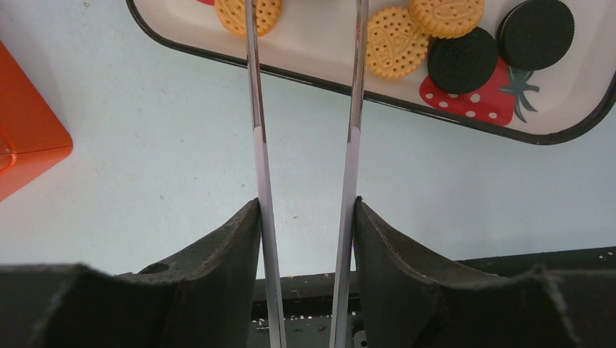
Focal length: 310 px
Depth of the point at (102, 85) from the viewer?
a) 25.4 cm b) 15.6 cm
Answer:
a
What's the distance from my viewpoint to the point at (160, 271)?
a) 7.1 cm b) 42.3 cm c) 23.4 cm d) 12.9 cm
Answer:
a
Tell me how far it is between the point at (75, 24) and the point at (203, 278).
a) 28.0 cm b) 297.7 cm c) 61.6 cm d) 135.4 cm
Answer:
a
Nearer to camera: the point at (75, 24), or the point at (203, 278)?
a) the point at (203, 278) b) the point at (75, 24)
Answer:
a
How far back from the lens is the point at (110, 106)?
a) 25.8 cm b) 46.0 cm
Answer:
a
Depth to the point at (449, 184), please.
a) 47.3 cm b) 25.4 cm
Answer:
b
